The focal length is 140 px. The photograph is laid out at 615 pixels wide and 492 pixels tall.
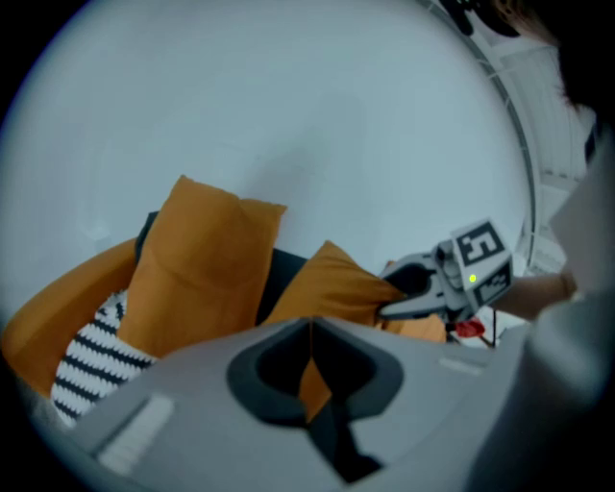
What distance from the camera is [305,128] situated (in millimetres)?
398

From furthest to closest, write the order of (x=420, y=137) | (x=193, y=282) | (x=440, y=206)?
(x=440, y=206)
(x=420, y=137)
(x=193, y=282)

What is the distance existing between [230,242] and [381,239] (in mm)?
561

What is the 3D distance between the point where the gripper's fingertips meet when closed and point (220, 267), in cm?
27.8

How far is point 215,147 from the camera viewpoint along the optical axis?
1.235ft

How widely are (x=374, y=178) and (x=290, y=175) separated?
305mm

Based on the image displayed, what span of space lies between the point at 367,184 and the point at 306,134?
27.7 cm

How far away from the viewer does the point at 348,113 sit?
392 millimetres

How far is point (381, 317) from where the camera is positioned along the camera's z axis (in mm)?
178

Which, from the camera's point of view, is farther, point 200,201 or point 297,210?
point 297,210

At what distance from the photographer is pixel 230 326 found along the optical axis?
0.268 m

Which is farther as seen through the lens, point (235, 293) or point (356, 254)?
point (356, 254)

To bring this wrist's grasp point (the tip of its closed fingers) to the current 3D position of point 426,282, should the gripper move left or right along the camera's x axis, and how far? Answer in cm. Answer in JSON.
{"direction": "right", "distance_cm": 17.3}

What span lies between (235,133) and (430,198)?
2.721 feet

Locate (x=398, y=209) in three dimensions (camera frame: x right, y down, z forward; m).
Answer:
(0.372, -0.155, 0.539)

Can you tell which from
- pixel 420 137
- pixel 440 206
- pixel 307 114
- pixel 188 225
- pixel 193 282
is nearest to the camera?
pixel 193 282

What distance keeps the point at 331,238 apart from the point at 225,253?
367mm

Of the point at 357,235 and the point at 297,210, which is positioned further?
the point at 357,235

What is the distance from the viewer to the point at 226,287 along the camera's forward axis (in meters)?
0.288

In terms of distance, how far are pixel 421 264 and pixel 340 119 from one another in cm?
51.2

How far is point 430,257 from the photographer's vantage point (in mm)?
184

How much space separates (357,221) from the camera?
0.536 m

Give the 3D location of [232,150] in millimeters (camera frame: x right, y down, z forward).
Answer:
(-250, -313, 391)

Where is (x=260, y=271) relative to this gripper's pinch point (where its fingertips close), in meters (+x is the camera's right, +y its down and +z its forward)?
(-0.123, 0.008, 0.226)

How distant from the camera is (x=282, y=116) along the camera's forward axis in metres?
0.375

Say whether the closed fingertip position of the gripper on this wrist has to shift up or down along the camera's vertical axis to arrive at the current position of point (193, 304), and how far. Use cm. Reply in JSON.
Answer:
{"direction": "down", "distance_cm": 7.1}

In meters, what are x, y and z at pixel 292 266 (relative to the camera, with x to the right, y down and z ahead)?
(-0.059, 0.075, 0.521)
